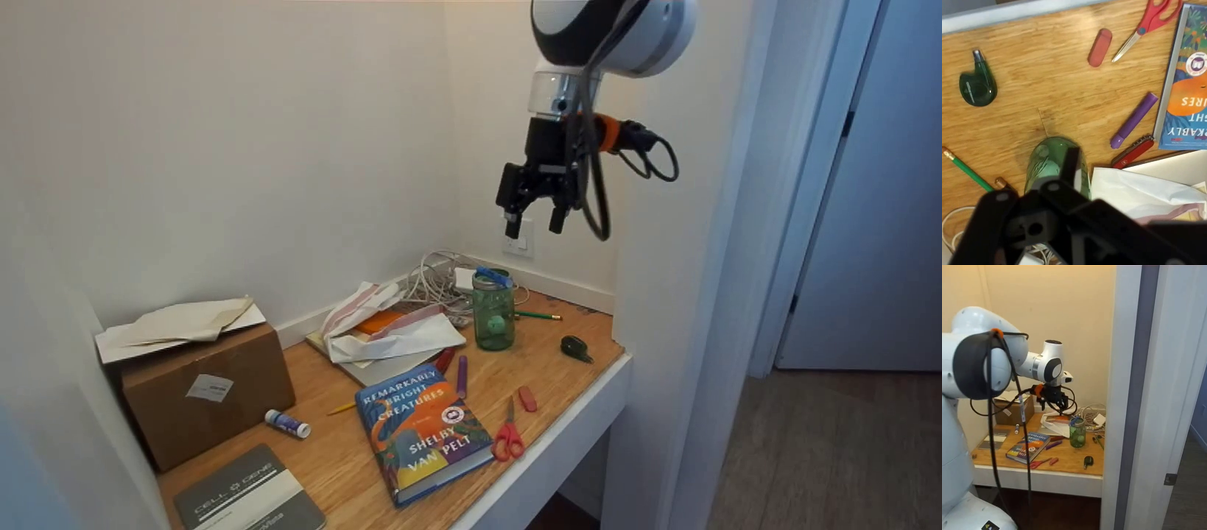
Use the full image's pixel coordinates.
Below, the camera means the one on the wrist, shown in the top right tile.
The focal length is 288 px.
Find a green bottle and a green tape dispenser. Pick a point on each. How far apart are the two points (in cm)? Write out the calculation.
Green bottle: at (1052, 149), depth ≈ 44.6 cm
Green tape dispenser: at (978, 82), depth ≈ 42.0 cm
Gap in the image plane ≈ 14.4 cm
Depth gap = 44.6 − 42.0 = 2.6 cm
Total distance = √(gap in the image plane² + depth gap²) = √(14.4² + 2.6²) = 14.6 cm
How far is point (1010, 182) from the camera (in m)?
0.528
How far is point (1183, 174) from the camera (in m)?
0.565
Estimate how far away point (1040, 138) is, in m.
0.495
